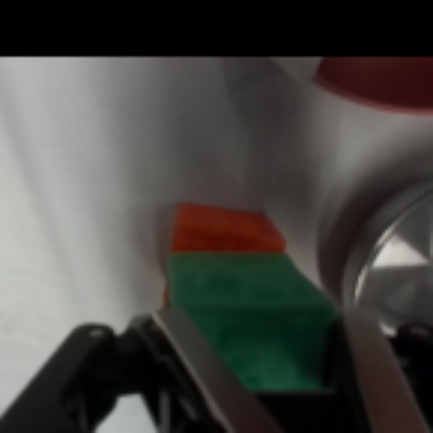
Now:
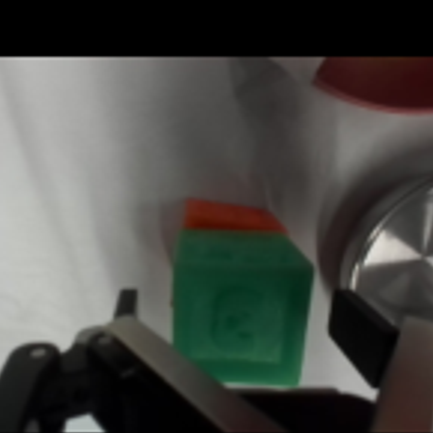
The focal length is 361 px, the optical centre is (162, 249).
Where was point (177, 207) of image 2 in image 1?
[169, 213]
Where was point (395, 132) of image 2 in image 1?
[402, 132]
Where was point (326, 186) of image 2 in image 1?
[328, 190]
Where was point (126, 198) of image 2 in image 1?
[115, 203]
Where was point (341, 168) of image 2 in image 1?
[344, 170]
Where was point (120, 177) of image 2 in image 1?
[108, 181]
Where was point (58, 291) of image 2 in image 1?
[44, 301]
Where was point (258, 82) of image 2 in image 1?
[254, 78]
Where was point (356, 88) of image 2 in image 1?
[362, 85]
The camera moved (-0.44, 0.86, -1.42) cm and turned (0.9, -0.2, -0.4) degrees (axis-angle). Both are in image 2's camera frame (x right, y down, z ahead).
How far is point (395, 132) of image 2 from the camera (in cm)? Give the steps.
Same point in image 1: (402, 132)
Lens distortion: small
With the camera's turn undone = (402, 132) rotated by (-0.9, 0.2, 0.4) degrees = (403, 140)
Parallax in x = 403 - 395 = 8 px, too small to triangulate
Depth ≈ 21.8 cm
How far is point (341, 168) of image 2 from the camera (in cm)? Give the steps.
Same point in image 1: (344, 170)
Lens distortion: small
With the camera's turn undone = (344, 170) rotated by (-0.9, 0.2, 0.4) degrees = (346, 177)
Parallax in y = 177 - 168 = 9 px, too small to triangulate
Depth ≈ 22.6 cm
